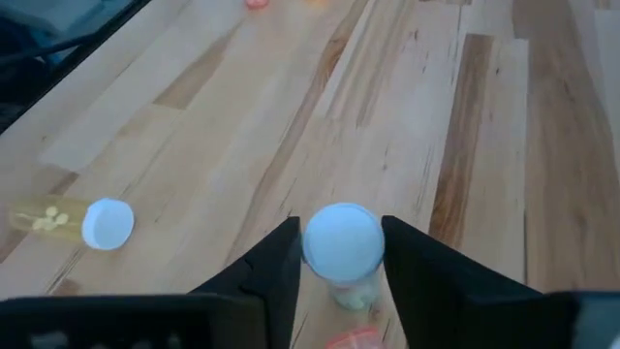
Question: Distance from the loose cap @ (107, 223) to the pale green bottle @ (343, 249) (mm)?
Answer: 135mm

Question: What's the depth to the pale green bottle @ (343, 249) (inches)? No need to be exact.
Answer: 4in

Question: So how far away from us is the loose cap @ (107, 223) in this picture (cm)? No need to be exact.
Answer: 16cm

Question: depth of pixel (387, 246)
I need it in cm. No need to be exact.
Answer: 10cm

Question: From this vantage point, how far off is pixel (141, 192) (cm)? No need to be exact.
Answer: 19cm

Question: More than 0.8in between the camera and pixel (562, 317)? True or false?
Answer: true

